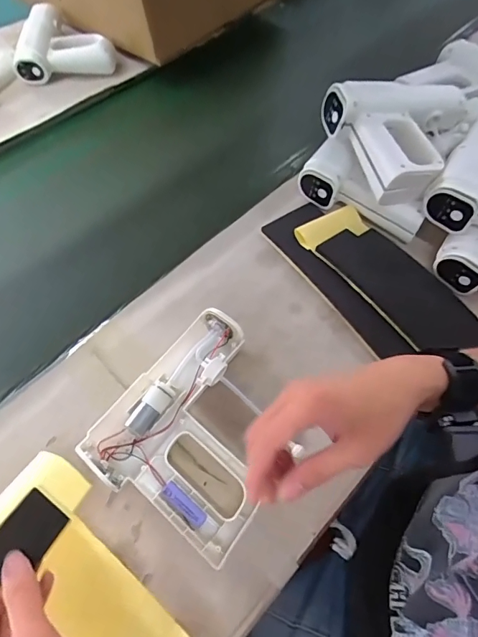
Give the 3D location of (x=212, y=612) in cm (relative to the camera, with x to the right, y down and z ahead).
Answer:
(-2.4, 26.8, 38.5)

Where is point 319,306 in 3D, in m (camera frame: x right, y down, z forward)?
(0.104, -0.015, 0.545)

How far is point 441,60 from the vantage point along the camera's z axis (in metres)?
0.720

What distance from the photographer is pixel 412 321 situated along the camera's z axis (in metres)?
0.513

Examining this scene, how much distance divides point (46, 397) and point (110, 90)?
60.9cm

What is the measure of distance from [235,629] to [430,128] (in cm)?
66.9

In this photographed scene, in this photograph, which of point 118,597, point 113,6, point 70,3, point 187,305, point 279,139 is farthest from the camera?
point 279,139

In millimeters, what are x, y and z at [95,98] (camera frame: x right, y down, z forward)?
(-268, -411, 792)

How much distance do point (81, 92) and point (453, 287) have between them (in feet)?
2.325

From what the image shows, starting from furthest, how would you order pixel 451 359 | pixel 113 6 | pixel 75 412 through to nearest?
pixel 113 6, pixel 75 412, pixel 451 359

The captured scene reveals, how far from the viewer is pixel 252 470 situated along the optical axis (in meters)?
0.296

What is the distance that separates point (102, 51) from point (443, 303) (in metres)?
0.729

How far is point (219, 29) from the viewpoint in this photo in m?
0.879

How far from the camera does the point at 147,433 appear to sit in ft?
1.461

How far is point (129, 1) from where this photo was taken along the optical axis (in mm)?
706

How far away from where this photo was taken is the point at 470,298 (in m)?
0.554

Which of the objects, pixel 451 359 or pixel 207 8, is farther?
pixel 207 8

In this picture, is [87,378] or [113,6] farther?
[113,6]

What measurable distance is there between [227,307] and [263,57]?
76.7 cm

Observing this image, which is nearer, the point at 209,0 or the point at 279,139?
the point at 209,0

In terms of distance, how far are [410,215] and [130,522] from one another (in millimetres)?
499

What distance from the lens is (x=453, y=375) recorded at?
32.9 centimetres

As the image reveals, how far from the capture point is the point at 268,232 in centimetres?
59.4
